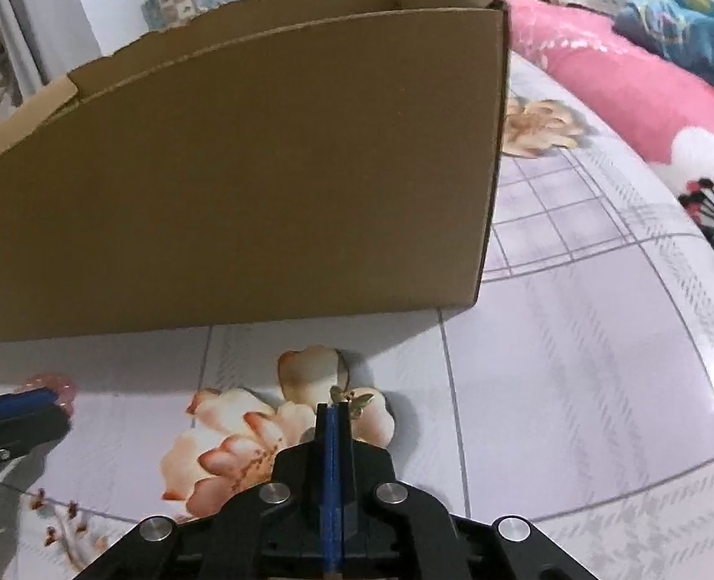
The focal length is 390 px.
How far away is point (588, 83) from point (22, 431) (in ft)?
1.454

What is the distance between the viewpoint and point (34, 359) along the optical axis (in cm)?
16.7

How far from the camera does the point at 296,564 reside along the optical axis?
0.201 ft

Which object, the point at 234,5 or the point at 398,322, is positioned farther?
the point at 234,5

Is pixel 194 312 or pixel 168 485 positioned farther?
pixel 194 312

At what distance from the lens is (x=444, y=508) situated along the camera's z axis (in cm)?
7.0

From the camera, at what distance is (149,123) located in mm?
82

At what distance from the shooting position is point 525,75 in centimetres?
27.7

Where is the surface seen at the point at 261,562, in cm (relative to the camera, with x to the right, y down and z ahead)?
(-1.8, 5.1, 5.8)

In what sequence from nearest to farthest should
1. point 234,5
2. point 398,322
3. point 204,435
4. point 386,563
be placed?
point 386,563, point 204,435, point 398,322, point 234,5

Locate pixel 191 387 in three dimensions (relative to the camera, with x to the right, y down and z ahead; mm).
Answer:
(-68, 39, 144)

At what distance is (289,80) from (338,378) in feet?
0.333

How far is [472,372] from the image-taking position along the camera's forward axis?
5.20 inches

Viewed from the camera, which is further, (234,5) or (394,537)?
(234,5)

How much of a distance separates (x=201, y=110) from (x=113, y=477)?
139 mm

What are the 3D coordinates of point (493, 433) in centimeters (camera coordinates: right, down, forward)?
(4.6, 4.7, 11.6)

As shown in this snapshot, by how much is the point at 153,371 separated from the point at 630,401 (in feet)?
0.631

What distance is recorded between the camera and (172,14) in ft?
4.516

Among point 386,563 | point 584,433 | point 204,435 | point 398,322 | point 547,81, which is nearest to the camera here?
point 386,563

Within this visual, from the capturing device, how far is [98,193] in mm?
98

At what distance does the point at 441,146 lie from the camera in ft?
0.308

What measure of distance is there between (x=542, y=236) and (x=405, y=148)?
0.100m

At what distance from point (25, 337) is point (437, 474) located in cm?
24.4
